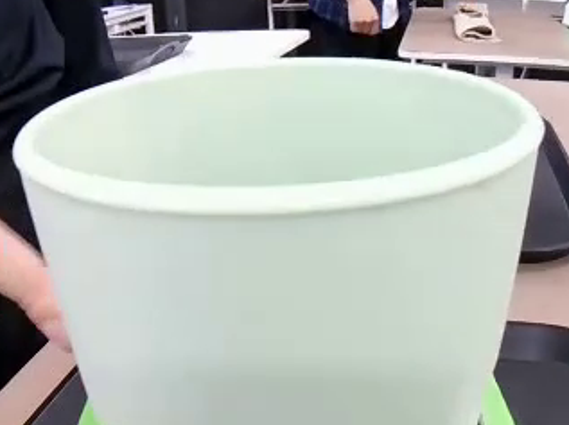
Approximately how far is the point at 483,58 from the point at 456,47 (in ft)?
0.450

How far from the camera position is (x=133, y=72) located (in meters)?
1.071

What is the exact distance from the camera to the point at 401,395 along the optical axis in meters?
0.082

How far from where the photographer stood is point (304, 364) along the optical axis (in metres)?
0.075

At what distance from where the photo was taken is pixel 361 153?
13.4cm

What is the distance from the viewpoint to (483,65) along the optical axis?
1676mm

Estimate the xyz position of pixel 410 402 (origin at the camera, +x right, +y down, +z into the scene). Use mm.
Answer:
(17, 25, 83)

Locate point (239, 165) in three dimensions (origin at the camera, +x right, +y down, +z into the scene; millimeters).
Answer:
(-9, -10, 136)

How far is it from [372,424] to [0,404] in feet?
0.772

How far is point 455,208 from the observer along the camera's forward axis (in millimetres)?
71

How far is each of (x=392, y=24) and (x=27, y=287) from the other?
1.981 m

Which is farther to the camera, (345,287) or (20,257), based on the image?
(20,257)

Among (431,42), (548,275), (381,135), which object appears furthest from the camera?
(431,42)

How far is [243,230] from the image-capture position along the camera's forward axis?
66 mm

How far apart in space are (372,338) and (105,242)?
0.107 ft

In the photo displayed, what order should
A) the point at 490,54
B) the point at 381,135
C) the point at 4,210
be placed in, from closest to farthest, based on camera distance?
the point at 381,135, the point at 4,210, the point at 490,54

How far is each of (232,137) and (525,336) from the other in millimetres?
212

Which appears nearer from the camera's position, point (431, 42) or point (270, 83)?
point (270, 83)

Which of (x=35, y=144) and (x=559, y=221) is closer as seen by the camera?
(x=35, y=144)

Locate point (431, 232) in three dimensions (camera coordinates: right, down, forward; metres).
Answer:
(0.016, 0.002, 0.071)

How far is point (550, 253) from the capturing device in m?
0.371

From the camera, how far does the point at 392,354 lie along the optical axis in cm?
7.7
